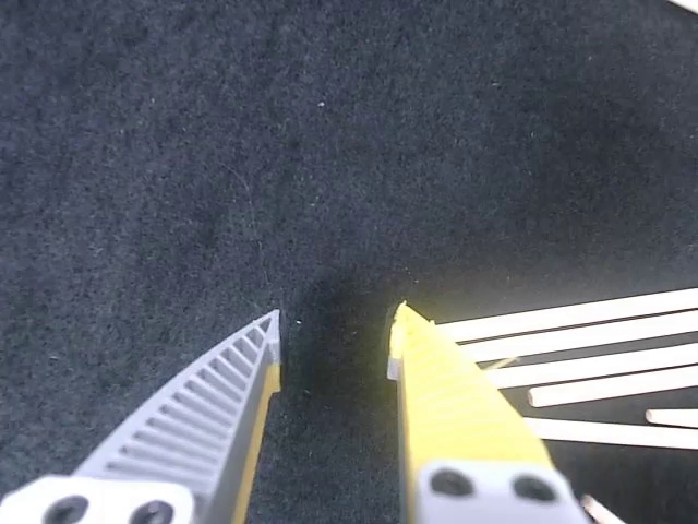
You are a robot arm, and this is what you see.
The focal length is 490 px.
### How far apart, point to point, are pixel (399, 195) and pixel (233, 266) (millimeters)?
Approximately 52 millimeters.

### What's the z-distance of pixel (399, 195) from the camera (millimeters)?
Approximately 143 millimeters.

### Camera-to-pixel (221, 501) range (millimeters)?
Approximately 78 millimeters.

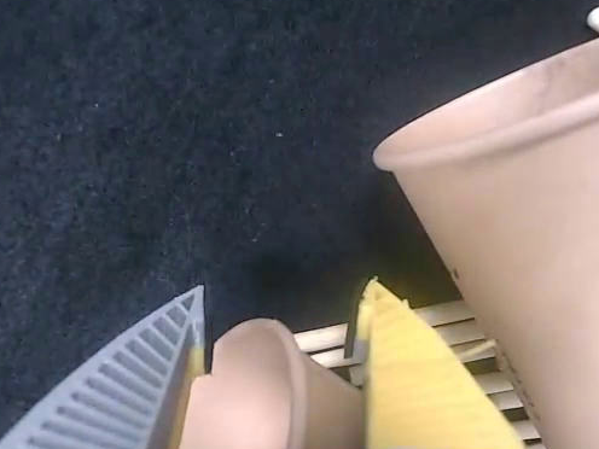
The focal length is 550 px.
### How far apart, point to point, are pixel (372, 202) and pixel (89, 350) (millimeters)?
Approximately 85 millimeters.

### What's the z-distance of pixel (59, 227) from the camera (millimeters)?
Approximately 136 millimeters.

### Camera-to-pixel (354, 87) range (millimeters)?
Approximately 143 millimeters.

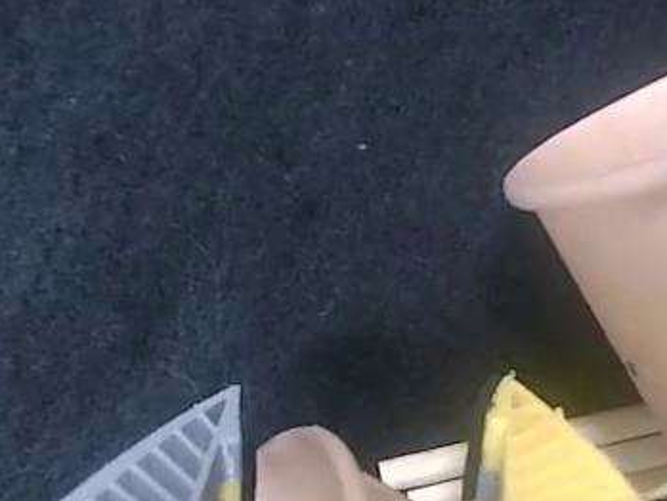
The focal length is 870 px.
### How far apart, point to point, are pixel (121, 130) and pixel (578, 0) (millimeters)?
Approximately 77 millimeters.

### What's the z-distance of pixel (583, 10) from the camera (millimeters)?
Approximately 145 millimeters.

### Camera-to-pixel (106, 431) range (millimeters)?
Approximately 144 millimeters.

